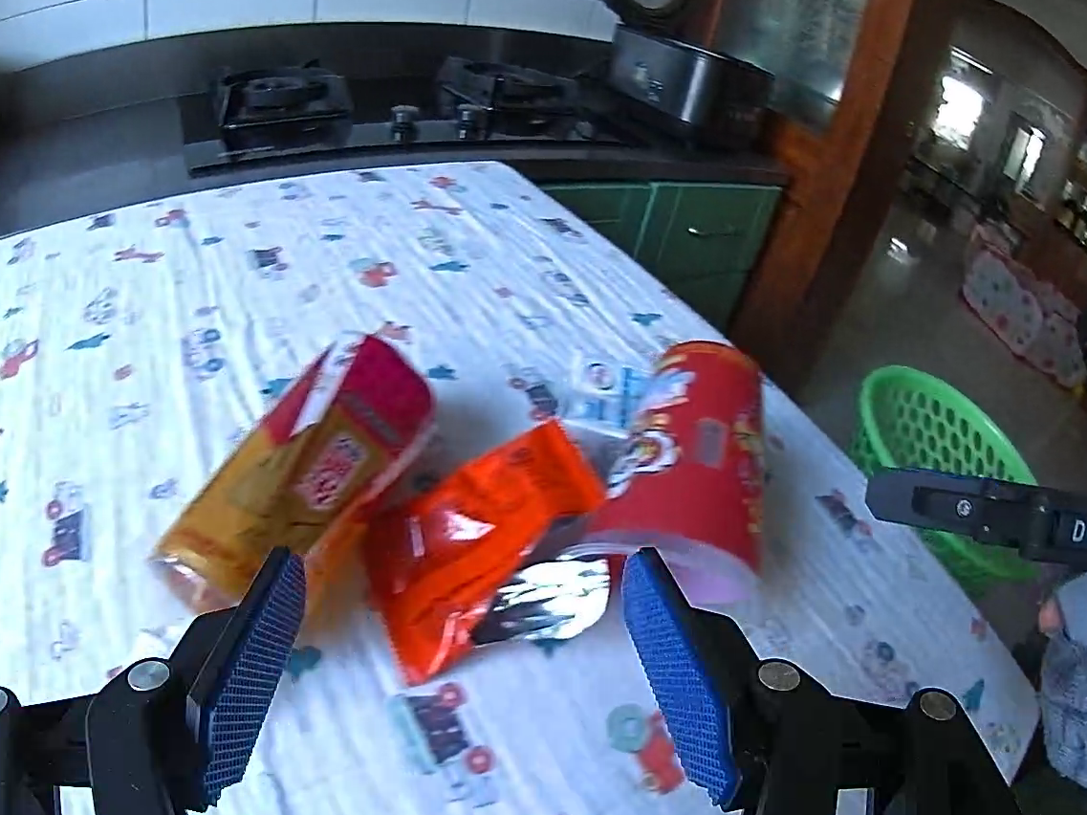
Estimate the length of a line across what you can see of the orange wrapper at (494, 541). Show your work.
Actual span ≈ 11.2 cm
Edges: (378, 613), (599, 478)
Span in pixels = √((599 − 378)² + (613 − 478)²) = 259 px
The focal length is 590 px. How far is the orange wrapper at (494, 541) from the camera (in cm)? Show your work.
Depth = focal length × actual span ÷ span in pixels = 590 × 11.2 ÷ 259 = 25.5 cm
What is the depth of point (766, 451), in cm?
36.1
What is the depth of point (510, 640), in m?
0.25
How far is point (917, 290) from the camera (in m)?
2.70
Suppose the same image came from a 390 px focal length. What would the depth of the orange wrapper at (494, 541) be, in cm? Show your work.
Depth = focal length × actual span ÷ span in pixels = 390 × 11.2 ÷ 259 = 16.9 cm
